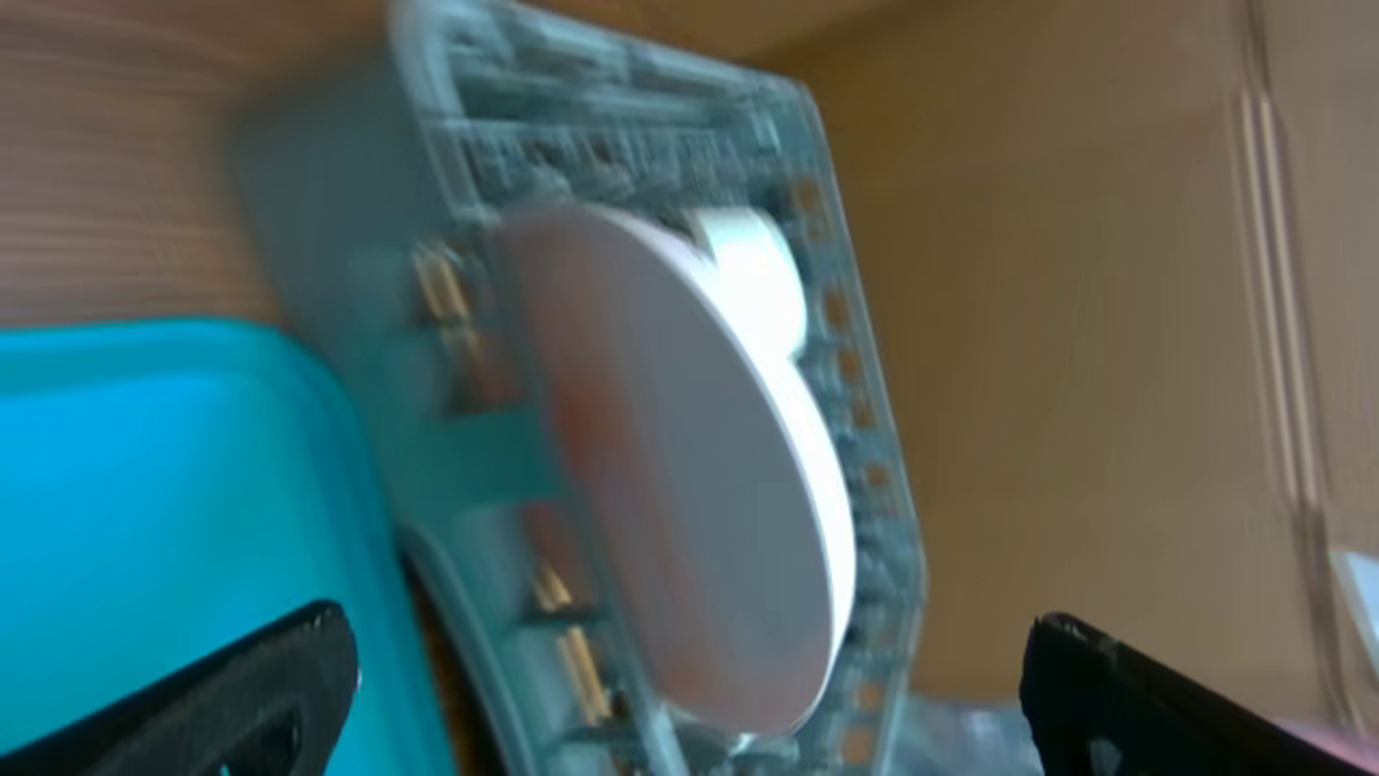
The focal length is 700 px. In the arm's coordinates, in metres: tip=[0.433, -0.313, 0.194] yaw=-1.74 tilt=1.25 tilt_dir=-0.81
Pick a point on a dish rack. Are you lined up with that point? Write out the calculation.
Dish rack: pixel (520, 106)
Spot straight below the gripper: (25, 657)
Gap right in the picture: about 0.095 m
Gap up in the picture: about 0.253 m
Picture right, in the arm's axes = (cos(yaw), sin(yaw)) = (cos(-1.74), sin(-1.74)) = (-0.168, -0.986)
Picture up, in the arm's axes = (-sin(yaw), cos(yaw)) = (0.986, -0.168)
Move = gap right * picture right + gap up * picture up = 0.095 * (-0.168, -0.986) + 0.253 * (0.986, -0.168) = (0.233, -0.136) m
Goal = tip + move = (0.433, -0.313) + (0.233, -0.136) = (0.666, -0.449) m
Distance to move = sqrt(0.233^2 + (-0.136)^2) = 0.270 m
Lined up (within 0.02 m)? 0.270 >= 0.02, so no
